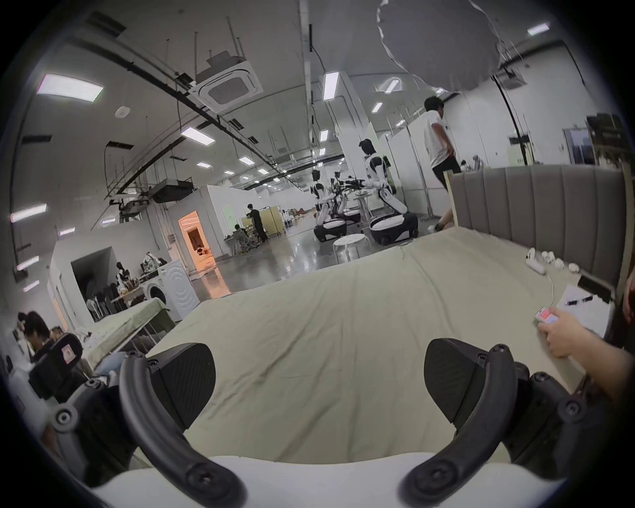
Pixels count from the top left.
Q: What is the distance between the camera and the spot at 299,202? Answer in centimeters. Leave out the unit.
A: 797.7
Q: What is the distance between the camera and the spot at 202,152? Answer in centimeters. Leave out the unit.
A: 650.3
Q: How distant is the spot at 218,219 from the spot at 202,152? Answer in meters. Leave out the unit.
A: 3.329
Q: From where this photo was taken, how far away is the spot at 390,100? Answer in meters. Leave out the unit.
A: 6.066
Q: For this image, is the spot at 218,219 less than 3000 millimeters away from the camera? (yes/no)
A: No
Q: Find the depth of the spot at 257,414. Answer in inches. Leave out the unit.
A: 12.4
